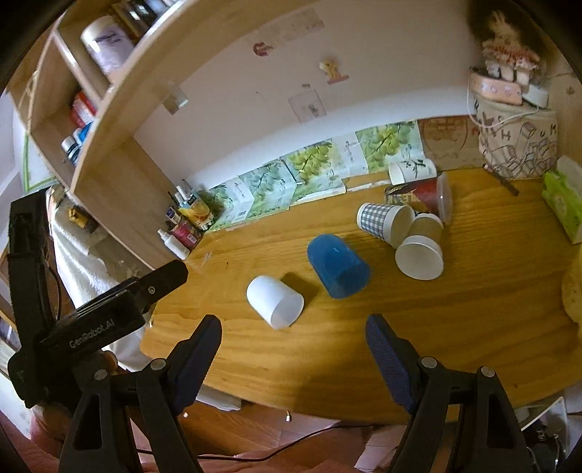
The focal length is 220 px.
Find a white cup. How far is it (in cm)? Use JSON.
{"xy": [275, 301], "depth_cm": 32.8}
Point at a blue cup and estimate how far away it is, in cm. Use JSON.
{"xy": [338, 265], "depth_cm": 30.9}
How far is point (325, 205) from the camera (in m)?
0.51
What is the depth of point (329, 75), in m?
0.36
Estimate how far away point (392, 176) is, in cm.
41.5
